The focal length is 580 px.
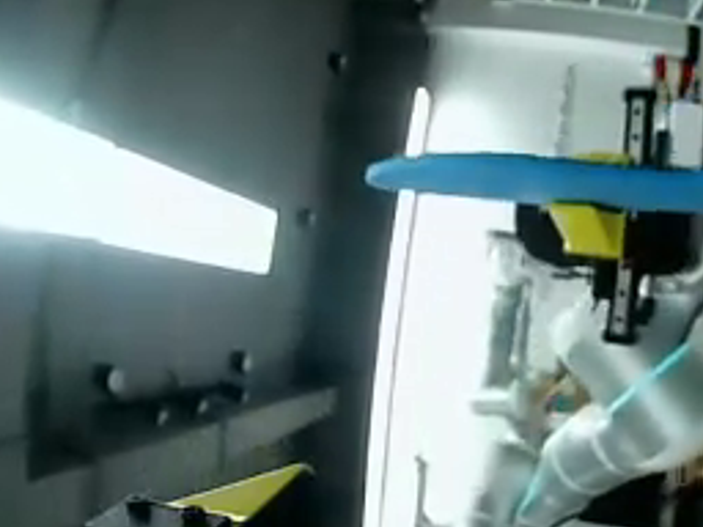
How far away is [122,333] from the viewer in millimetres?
3034

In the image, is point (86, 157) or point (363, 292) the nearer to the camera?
point (86, 157)

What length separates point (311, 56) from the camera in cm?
461.2

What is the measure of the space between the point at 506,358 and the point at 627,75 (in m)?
3.777

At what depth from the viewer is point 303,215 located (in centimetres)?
499.0

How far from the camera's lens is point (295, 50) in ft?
14.243

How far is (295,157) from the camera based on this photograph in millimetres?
4711

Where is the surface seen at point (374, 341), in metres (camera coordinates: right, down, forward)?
(0.194, 0.676, 5.052)

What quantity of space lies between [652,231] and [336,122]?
5147mm

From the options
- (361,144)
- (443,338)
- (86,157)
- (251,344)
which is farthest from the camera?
(361,144)

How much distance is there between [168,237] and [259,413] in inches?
85.77

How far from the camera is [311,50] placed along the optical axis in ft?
15.089

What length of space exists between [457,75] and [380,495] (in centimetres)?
380.1

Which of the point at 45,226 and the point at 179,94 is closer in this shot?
the point at 45,226

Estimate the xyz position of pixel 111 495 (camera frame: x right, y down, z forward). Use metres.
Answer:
(-1.210, 1.048, 2.459)

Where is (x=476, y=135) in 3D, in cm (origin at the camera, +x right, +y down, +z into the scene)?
(103.9, -109.7, 481.3)

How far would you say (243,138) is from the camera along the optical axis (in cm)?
397.1

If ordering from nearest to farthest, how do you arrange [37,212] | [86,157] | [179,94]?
1. [37,212]
2. [86,157]
3. [179,94]

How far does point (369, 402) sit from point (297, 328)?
2.922 feet

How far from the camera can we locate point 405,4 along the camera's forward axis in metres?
5.165

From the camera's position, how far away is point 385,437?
194.99 inches

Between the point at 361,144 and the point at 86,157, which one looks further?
the point at 361,144

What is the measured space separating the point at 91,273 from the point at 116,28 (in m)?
1.194
